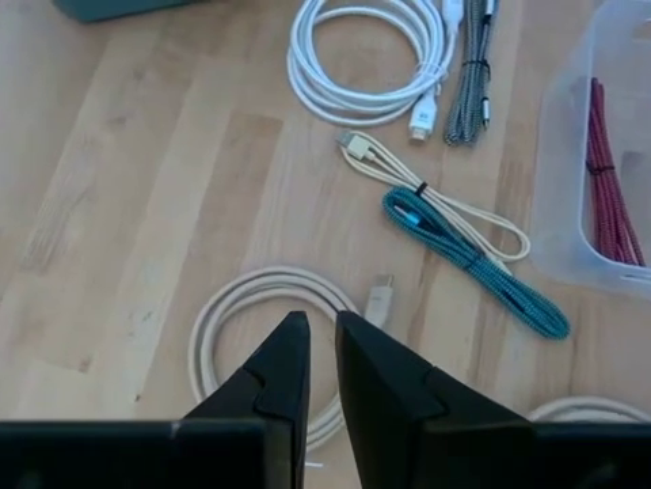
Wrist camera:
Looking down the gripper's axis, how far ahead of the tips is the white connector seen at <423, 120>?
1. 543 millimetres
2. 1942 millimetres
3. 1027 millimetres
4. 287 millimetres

4

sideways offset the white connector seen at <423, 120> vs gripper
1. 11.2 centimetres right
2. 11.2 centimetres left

1

